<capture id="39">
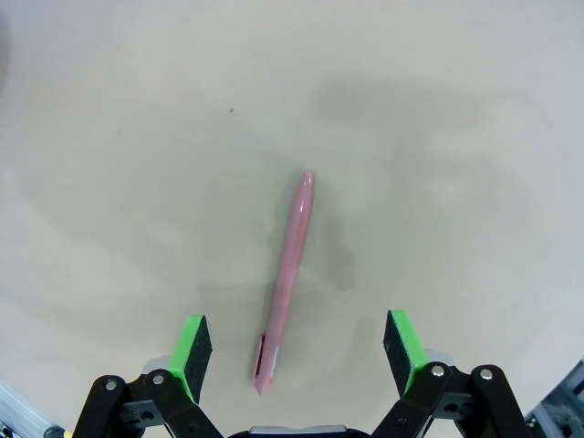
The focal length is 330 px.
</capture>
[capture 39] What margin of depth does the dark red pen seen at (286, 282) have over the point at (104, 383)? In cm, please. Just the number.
8.2
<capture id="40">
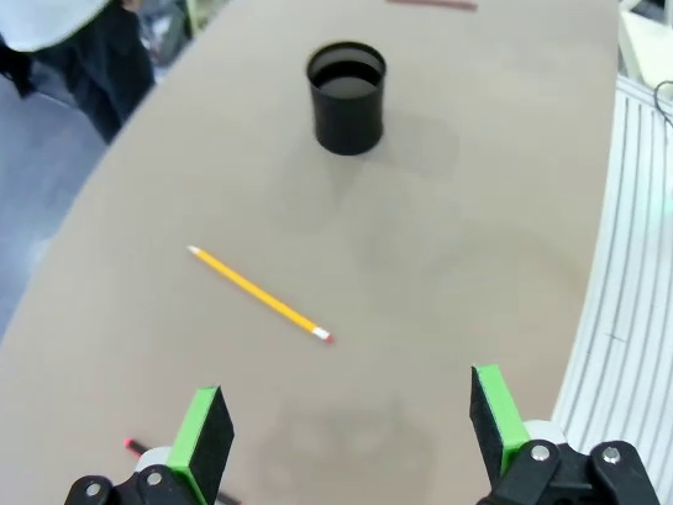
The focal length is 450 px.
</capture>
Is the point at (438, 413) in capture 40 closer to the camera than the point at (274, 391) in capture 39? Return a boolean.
False
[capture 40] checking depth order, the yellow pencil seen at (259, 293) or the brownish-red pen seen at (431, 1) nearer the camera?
yellow pencil
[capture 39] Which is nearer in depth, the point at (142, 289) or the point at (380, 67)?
point at (380, 67)
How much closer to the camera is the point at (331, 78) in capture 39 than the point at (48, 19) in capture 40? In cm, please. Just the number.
60.7
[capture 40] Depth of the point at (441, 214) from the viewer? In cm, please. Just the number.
47.2
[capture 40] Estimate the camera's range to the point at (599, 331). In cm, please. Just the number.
54.4
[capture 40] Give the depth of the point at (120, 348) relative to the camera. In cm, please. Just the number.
43.7
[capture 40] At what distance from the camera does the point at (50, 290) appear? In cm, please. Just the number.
46.7
